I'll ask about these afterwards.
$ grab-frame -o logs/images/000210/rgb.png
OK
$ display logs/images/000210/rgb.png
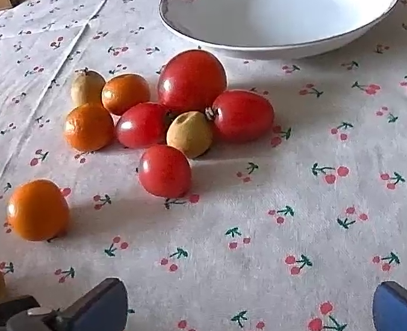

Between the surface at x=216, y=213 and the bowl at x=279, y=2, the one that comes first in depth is the surface at x=216, y=213.
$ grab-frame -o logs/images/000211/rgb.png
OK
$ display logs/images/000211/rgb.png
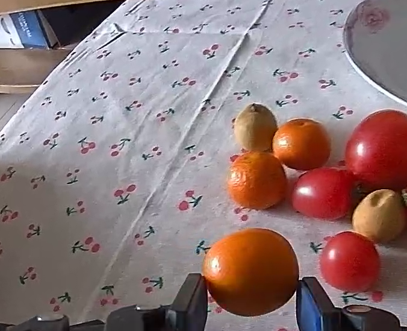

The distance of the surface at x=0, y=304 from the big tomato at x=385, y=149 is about 23.5 cm.
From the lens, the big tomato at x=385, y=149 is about 20.3 cm away.
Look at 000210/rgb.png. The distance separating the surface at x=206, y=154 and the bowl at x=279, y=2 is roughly 17.4 cm.
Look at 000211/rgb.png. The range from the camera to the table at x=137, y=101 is 34.6 cm.
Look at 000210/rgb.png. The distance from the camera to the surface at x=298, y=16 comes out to 33.6 cm.
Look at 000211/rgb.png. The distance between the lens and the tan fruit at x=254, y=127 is 25.8 cm.
